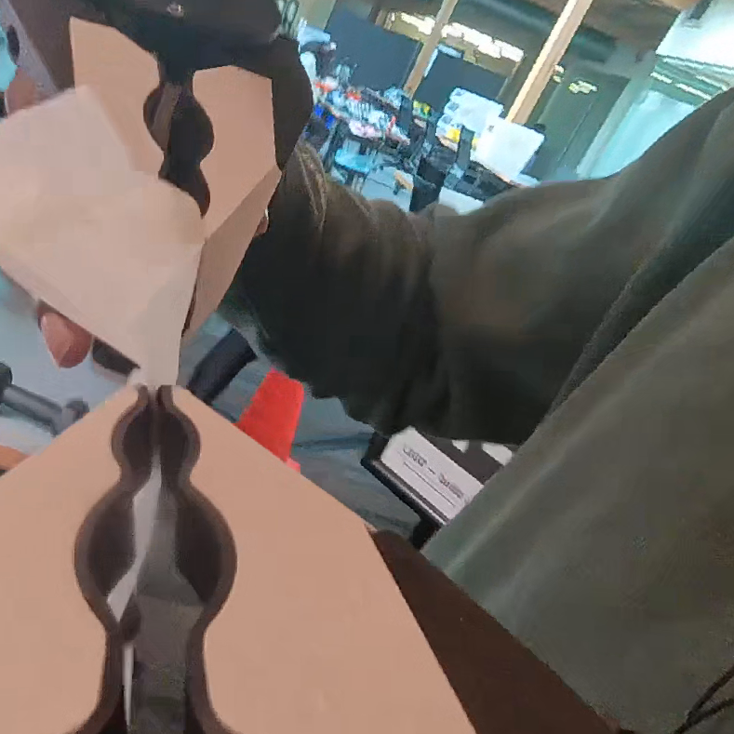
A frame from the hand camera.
What's the distance from my viewpoint to the spot at pixel column 481, row 536? Reply in plain English.

The spot at pixel column 481, row 536 appears at a camera distance of 350mm.

Is the separation between the spot at pixel column 513, row 480 and the camera under 600mm? True or false?

True.

How far would I have to move to get from the spot at pixel column 158, row 269 to the spot at pixel column 65, row 523 in a straight line? Reply in plain English.

The distance separating the spot at pixel column 158, row 269 and the spot at pixel column 65, row 523 is roughly 77mm.

Kindly provide the distance between the spot at pixel column 183, row 314 and the spot at pixel column 513, row 480. Reply in plain English.

The straight-line distance between the spot at pixel column 183, row 314 and the spot at pixel column 513, row 480 is 236mm.

The spot at pixel column 210, row 639 or the spot at pixel column 183, row 314, which one's closer? Reply in plain English.

Looking at the spot at pixel column 183, row 314 and the spot at pixel column 210, row 639, the camera sits closer to the spot at pixel column 210, row 639.

What depth would a depth sensor at the camera report for the spot at pixel column 153, row 195? Reply in plain English.

The picture puts the spot at pixel column 153, row 195 at a depth of 158mm.

How far is the spot at pixel column 158, row 269 from me, looking through this camera? Reply in plain English.

In camera coordinates, the spot at pixel column 158, row 269 has a depth of 154mm.

